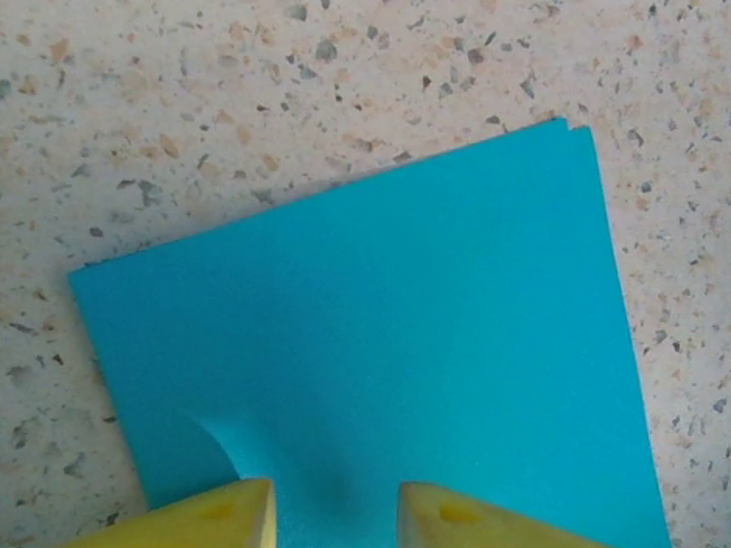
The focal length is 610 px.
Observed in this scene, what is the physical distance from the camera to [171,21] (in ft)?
0.28

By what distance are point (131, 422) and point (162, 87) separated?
48 mm

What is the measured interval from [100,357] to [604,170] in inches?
3.97

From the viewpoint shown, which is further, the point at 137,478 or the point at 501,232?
the point at 501,232

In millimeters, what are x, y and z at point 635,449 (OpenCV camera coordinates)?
(57, 37, 131)

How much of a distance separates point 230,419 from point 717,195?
119mm

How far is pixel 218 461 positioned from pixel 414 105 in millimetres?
67

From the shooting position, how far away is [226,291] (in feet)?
0.30

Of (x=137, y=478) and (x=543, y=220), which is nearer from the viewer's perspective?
(x=137, y=478)

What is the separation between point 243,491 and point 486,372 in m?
0.05

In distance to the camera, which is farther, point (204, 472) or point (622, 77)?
point (622, 77)

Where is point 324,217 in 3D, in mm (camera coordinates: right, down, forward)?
(-7, -9, 98)

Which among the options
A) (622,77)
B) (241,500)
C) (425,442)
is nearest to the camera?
(241,500)

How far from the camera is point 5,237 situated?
0.253 ft

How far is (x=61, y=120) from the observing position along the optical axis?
8.0cm

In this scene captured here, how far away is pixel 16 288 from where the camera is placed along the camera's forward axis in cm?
7.8

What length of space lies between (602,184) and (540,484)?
0.06 meters

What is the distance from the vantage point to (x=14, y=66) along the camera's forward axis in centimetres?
7.7

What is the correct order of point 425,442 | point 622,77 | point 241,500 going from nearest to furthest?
point 241,500
point 425,442
point 622,77

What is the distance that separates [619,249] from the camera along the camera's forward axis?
0.420 feet

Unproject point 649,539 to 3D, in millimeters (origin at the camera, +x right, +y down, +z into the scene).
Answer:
(62, 58, 133)

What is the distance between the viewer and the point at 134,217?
84mm

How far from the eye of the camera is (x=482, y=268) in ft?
0.37
